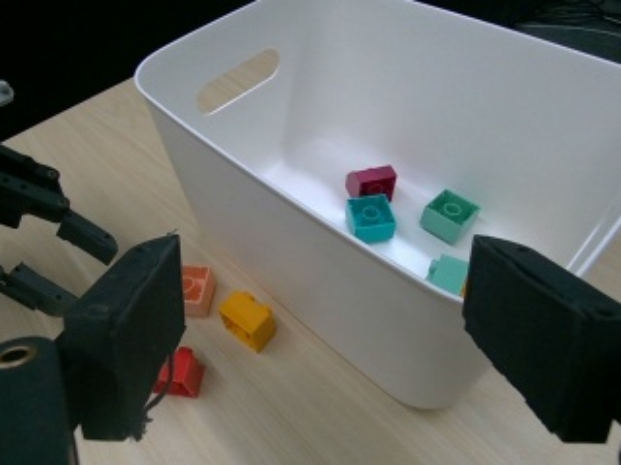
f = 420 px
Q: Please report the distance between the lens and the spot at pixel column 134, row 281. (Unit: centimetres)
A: It's roughly 7.2 cm from the lens.
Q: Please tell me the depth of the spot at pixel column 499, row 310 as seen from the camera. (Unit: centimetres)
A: Looks like 8.6 cm.
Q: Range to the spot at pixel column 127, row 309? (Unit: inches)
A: Depth: 2.6 in.
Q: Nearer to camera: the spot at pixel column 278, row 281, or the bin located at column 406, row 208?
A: The spot at pixel column 278, row 281, I think.
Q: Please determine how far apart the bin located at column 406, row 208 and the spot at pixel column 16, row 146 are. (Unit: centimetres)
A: My estimate is 41.8 cm.
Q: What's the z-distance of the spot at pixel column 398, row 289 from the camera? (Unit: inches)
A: Maybe 6.4 in.
